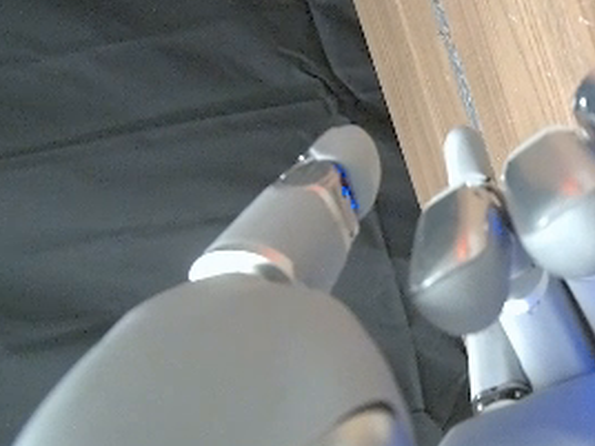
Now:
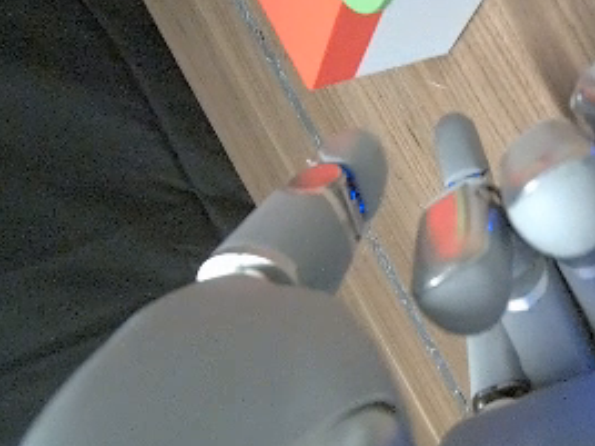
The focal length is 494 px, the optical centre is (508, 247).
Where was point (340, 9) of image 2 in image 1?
out of view
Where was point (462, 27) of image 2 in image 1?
out of view
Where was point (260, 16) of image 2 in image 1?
out of view
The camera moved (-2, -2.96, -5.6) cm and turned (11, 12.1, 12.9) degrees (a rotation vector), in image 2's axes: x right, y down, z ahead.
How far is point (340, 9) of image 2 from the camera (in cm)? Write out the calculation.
Same point in image 1: out of view, so can't triangulate
Depth by eye ≈ 18.2 cm
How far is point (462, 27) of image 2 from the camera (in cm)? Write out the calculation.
Same point in image 1: out of view, so can't triangulate
Depth by eye ≈ 24.7 cm
